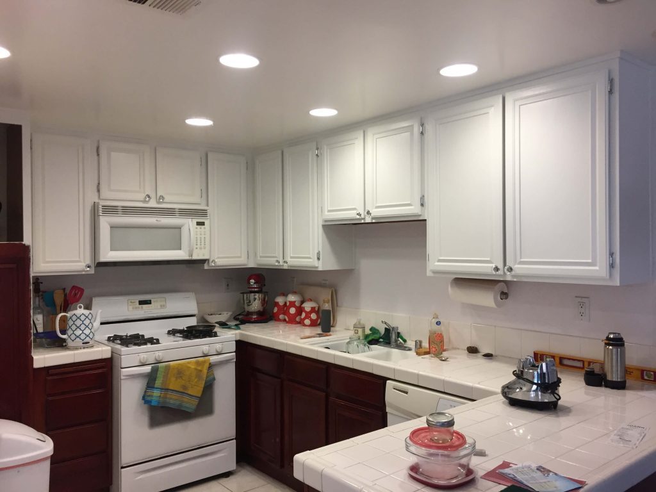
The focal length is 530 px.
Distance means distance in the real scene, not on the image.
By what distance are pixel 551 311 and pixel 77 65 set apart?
2439 millimetres

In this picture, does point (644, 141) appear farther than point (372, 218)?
No

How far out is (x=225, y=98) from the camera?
2693 mm

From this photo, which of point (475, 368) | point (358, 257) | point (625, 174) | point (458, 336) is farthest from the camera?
point (358, 257)

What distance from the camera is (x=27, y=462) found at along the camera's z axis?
7.61ft

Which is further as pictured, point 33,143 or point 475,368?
point 33,143

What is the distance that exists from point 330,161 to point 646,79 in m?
1.80

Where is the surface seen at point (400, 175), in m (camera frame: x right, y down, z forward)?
(0.40, -0.39, 2.95)

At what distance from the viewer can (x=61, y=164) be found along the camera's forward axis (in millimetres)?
3289

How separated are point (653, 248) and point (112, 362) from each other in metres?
2.95

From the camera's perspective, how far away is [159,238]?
366cm

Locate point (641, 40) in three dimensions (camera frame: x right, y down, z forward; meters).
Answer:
(1.17, -0.77, 1.98)

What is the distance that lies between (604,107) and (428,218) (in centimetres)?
99

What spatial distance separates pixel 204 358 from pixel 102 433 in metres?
0.72

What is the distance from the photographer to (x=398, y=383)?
8.46 ft

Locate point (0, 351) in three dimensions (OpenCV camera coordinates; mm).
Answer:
(-1699, 547, 2760)

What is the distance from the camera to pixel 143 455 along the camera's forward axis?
3172mm

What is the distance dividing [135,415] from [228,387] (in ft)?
2.04

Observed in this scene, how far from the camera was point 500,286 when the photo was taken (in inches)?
107

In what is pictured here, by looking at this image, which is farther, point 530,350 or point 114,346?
point 114,346

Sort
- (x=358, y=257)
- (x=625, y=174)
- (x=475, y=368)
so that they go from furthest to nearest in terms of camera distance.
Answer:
(x=358, y=257), (x=475, y=368), (x=625, y=174)

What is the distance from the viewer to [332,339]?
3449 millimetres

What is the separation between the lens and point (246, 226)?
412cm
